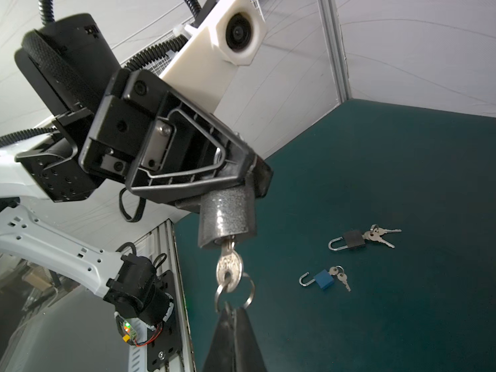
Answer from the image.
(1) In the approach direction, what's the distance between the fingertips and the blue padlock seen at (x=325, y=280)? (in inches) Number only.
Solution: 8.0
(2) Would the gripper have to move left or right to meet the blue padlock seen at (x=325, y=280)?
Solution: right
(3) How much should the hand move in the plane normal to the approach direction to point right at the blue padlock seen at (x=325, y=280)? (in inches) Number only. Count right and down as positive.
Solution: (6.0, 7.8)
